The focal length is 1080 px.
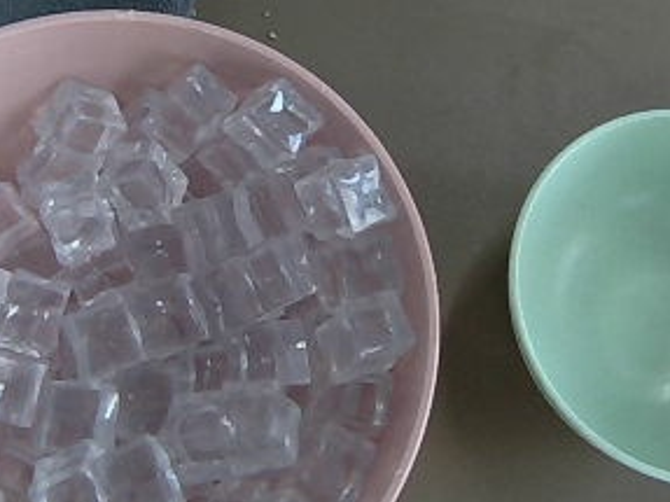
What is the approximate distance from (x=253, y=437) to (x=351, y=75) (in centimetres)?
16.7

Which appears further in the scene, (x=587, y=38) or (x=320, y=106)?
(x=587, y=38)

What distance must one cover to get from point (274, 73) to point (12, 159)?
0.106 meters

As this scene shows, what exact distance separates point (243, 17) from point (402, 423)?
0.674ft

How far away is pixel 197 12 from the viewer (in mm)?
451

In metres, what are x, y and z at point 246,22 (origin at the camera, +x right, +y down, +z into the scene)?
(-0.038, -0.097, 0.452)

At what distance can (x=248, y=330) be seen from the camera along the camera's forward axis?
364 millimetres

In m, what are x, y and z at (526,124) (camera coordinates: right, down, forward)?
(0.080, -0.053, 0.447)

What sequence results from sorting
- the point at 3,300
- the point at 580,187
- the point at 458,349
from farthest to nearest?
the point at 458,349
the point at 580,187
the point at 3,300

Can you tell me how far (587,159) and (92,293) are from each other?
18.2cm

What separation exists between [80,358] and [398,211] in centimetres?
12.1

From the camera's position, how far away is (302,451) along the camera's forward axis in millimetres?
348

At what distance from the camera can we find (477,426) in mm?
417

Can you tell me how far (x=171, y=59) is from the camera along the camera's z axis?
0.358 metres

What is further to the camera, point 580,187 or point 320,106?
point 580,187

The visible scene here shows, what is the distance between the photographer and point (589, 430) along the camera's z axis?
1.183ft

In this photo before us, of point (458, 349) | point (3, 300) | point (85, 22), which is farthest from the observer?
point (458, 349)

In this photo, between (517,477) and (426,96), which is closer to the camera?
(517,477)

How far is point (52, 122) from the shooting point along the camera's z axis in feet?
1.226

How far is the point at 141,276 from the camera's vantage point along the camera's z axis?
375 mm

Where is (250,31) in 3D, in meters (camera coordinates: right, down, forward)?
(-0.036, -0.093, 0.451)

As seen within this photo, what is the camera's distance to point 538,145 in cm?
44.6

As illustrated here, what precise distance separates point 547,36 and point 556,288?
4.64 inches
